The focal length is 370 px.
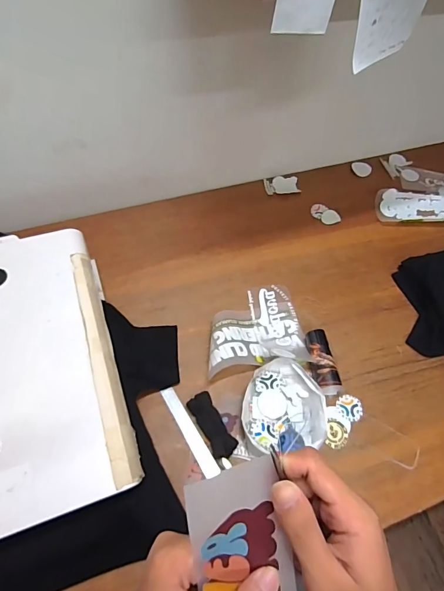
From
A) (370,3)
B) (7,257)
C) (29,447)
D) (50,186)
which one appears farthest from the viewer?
(50,186)

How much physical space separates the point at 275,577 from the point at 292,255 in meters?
0.818

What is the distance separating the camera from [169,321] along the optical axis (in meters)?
0.862

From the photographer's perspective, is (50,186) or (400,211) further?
(400,211)

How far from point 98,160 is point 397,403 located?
2.956 feet

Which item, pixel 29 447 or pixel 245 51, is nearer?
pixel 29 447

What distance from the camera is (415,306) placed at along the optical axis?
927 mm

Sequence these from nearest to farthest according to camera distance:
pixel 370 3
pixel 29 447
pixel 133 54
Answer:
1. pixel 370 3
2. pixel 29 447
3. pixel 133 54

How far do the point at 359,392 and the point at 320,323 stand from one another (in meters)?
0.178

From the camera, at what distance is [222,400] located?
2.546 feet

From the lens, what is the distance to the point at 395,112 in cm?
117.7

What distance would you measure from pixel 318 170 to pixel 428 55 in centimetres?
46.1

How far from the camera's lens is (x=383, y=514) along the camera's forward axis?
693mm

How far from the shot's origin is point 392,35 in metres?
0.539

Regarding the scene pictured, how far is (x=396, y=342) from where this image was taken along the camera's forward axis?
873 mm

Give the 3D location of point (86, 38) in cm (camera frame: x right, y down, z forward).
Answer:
(-28.0, -53.2, 76.8)

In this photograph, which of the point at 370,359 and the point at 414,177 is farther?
the point at 414,177

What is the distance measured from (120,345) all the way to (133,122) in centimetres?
54.6

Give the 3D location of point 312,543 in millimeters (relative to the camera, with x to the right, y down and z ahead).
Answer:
(51, 140, 210)

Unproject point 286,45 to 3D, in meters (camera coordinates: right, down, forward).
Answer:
(0.159, -0.614, 0.911)

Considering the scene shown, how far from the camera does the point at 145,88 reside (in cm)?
87.9

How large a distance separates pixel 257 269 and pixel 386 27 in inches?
21.63

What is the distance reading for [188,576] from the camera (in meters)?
0.225
